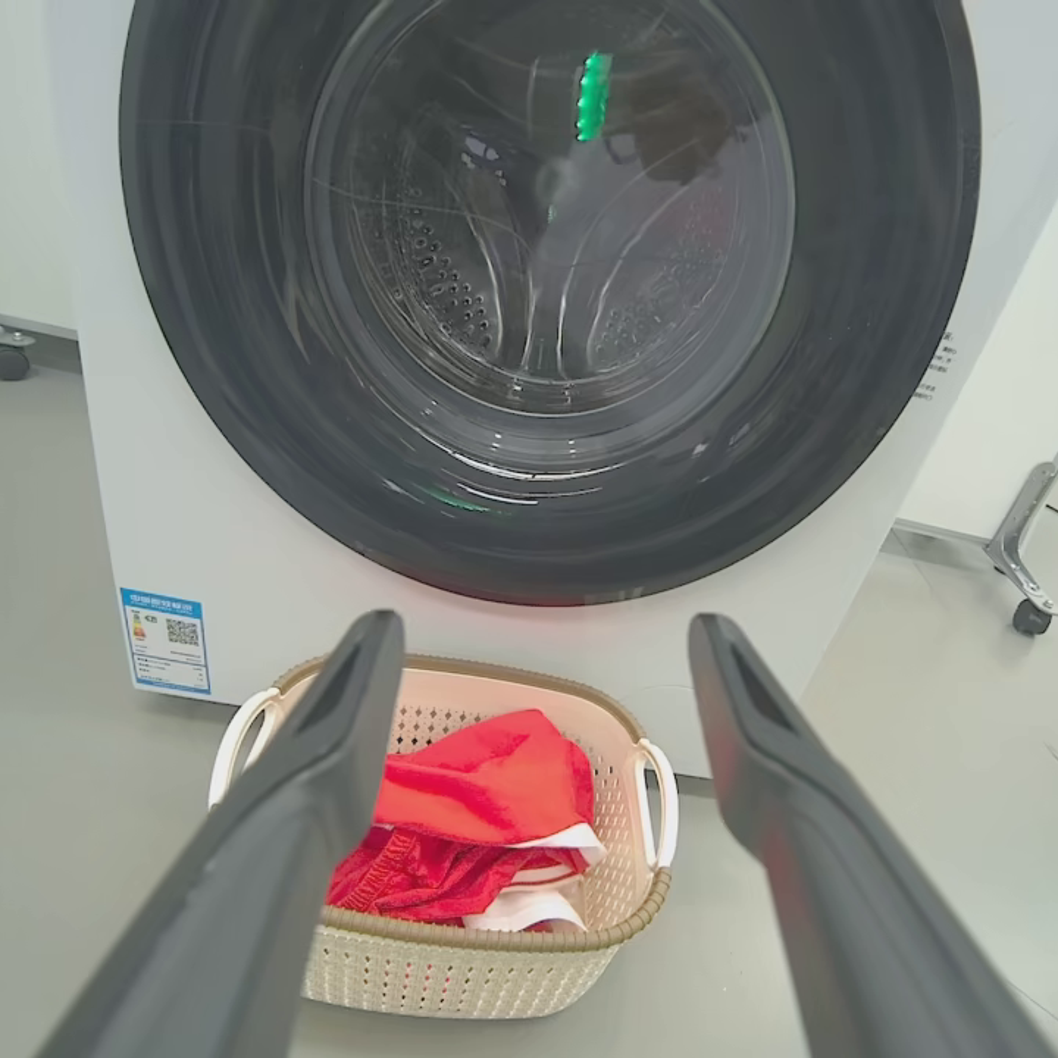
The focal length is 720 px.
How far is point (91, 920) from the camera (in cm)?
45.3
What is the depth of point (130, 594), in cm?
58.7
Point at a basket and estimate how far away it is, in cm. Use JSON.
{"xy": [398, 967], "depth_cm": 42.0}
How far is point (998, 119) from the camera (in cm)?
39.5
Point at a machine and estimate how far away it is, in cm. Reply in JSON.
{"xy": [548, 266], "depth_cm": 47.9}
